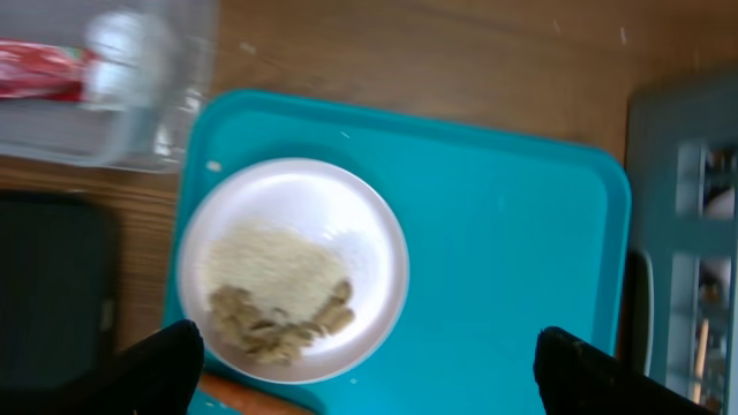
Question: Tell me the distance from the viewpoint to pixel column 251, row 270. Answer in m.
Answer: About 0.313 m

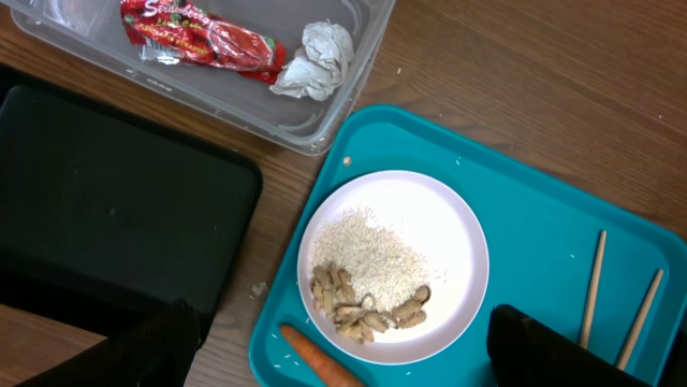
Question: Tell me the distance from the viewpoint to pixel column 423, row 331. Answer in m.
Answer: About 0.350 m

